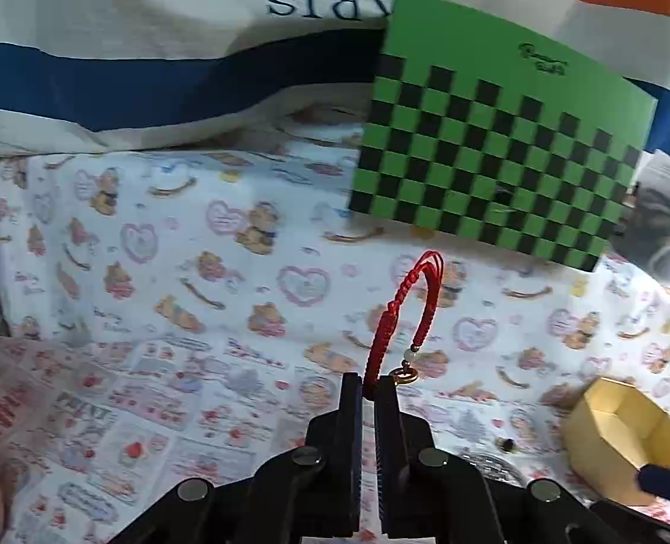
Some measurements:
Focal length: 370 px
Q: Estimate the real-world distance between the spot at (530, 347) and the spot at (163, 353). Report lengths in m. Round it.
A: Around 0.30 meters, point to point.
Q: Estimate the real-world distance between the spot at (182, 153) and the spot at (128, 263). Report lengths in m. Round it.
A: Around 0.10 meters, point to point.
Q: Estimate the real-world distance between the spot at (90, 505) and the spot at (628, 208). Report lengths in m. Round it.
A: Around 0.50 meters, point to point.
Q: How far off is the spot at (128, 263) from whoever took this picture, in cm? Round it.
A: Its depth is about 26 centimeters.
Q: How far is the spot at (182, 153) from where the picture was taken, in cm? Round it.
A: The camera is 27 centimeters from the spot at (182, 153).
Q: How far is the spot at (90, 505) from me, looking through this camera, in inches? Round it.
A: The camera is 5 inches from the spot at (90, 505).
